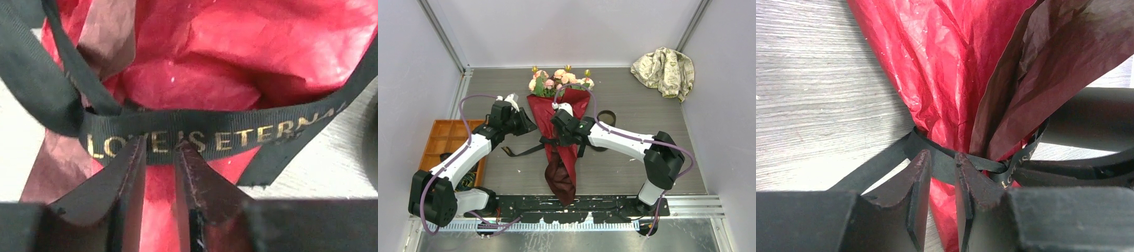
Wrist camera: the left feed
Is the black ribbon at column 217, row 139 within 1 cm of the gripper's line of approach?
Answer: No
